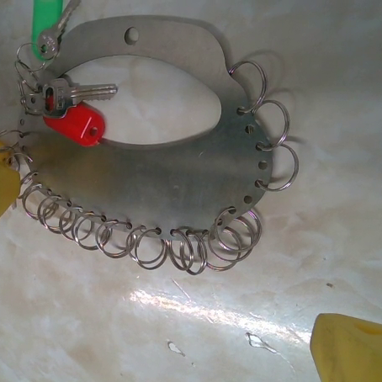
tool-frame up/down offset to the green key at column 46, row 17:
9 cm up
end effector approach offset of the green key at column 46, row 17:
17 cm
side shift to align with the green key at column 46, row 17:
6 cm left
